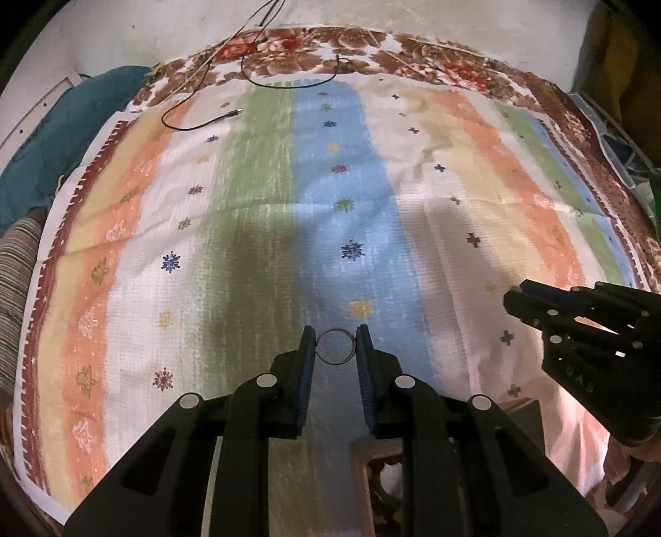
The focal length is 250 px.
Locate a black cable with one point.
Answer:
[231, 114]

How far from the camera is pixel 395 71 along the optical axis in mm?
483

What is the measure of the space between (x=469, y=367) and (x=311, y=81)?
57.3cm

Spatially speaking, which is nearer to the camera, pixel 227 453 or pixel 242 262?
pixel 227 453

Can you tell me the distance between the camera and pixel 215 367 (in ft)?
0.610

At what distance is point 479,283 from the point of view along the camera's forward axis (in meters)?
0.233

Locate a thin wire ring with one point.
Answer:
(336, 346)

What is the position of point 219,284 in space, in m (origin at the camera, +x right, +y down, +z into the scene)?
(-0.107, 0.011, 0.219)

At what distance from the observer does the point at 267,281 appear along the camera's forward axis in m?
0.227

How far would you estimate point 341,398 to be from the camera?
18.5 centimetres

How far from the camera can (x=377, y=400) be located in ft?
0.232

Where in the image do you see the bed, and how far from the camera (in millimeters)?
(256, 174), 292 millimeters

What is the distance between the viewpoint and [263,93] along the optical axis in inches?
15.82

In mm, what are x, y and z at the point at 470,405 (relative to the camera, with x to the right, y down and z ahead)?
(41, 40, 61)

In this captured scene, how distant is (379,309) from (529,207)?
0.970 ft

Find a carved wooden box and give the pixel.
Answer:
(372,475)

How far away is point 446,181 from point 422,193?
50mm

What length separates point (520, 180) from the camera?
32.2 cm

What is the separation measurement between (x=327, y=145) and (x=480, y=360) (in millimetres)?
323

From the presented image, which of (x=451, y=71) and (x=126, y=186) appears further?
(x=451, y=71)
